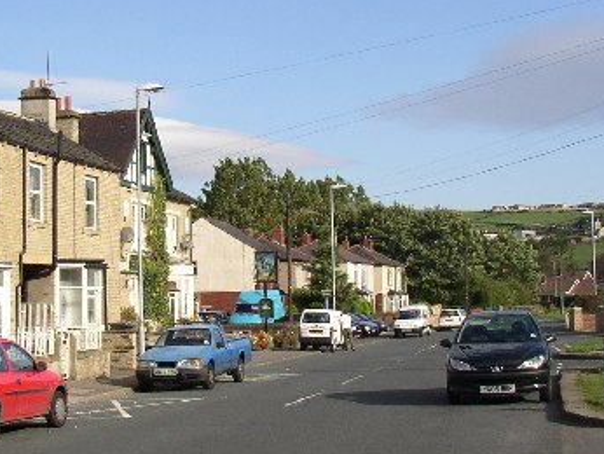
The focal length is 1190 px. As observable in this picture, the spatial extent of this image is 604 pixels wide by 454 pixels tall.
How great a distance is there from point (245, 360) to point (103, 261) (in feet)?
26.5

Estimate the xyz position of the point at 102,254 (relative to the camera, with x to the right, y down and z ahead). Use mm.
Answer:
(-6342, 859, 37563)

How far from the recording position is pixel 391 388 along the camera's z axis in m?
25.8

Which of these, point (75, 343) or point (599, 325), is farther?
point (599, 325)

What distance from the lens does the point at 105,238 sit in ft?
124

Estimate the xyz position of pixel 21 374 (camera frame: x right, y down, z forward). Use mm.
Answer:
(-4283, 2255, 18076)

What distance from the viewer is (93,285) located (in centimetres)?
3685

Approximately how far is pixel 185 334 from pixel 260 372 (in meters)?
6.34

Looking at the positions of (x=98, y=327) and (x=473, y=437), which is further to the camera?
(x=98, y=327)

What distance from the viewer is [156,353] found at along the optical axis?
27532 mm

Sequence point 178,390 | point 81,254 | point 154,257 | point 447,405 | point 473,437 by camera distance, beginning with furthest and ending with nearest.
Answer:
point 154,257, point 81,254, point 178,390, point 447,405, point 473,437

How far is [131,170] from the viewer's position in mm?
46846

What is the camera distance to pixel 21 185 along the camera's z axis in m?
31.3

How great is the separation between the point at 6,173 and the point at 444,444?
18.3 m

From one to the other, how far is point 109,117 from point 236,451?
36677 millimetres

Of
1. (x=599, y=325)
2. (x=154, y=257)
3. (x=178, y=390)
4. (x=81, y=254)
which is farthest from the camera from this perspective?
(x=599, y=325)

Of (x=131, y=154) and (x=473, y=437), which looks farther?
(x=131, y=154)

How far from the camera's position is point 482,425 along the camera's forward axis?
1748cm

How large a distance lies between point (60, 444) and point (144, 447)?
1.67 metres

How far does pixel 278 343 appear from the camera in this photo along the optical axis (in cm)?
5225

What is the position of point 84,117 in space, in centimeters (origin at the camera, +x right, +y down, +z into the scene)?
(-928, -466, 5051)

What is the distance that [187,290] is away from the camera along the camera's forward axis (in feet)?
179

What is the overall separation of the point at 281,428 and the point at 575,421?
4285 millimetres
